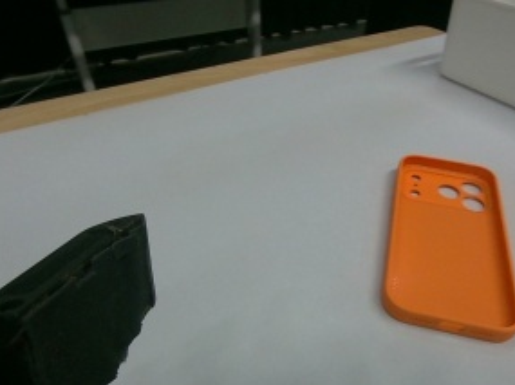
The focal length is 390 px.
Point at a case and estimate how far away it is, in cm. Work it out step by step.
Location: (450, 281)
Edges: (391, 241), (507, 254)
Size in pixels = √((507 - 391)² + (254 - 241)²) = 117 px
Actual size ≈ 7.6 cm
Distance = focal length × actual size / size in pixels = 390 × 7.6 / 117 = 25.3 cm
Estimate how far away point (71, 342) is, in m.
0.062
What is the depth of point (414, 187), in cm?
30.4
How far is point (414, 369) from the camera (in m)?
0.195
